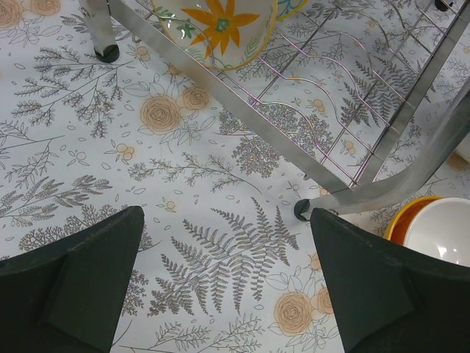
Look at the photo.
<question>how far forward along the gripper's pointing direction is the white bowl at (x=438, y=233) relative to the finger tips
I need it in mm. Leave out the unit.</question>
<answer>68</answer>
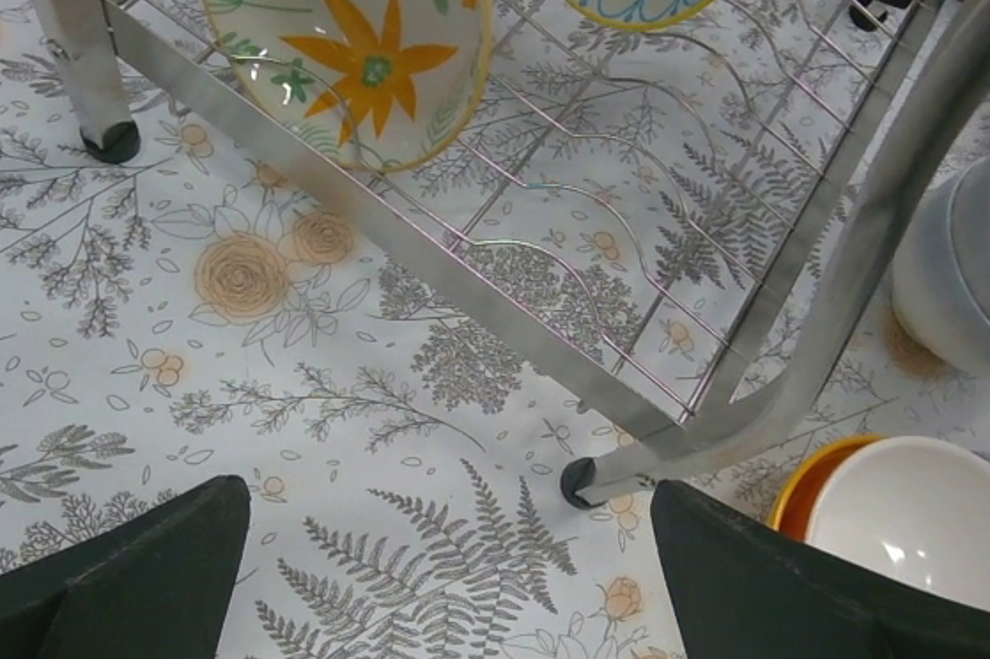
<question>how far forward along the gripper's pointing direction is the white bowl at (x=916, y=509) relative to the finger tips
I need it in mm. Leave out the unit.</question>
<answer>86</answer>
